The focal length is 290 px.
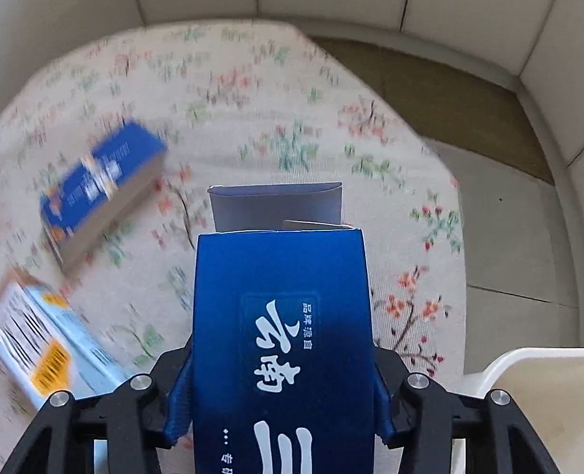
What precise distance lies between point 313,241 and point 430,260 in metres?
0.09

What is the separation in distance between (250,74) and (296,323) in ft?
0.71

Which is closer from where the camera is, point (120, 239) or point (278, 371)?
point (278, 371)

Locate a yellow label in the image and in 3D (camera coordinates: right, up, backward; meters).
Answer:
[51, 369], at (-0.110, -0.059, -0.090)

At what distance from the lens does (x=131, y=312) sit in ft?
0.44

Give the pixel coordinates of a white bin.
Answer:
(561,414)

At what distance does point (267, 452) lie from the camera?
0.215 ft

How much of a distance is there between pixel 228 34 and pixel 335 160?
0.20 metres

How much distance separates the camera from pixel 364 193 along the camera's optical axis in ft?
0.55

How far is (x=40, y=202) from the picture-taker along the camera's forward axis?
6.64 inches

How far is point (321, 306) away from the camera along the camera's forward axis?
0.273ft

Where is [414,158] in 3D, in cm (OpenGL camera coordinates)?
(8.6, 5.5, -18.7)

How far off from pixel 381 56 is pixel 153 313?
83.9 cm

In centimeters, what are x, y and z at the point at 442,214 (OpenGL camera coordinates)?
(9.3, 1.5, -16.4)

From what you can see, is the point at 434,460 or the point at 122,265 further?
the point at 122,265

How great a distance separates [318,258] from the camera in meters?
0.09

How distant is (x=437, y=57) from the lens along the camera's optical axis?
0.67 meters

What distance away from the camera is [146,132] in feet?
0.55

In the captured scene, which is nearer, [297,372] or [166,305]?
[297,372]
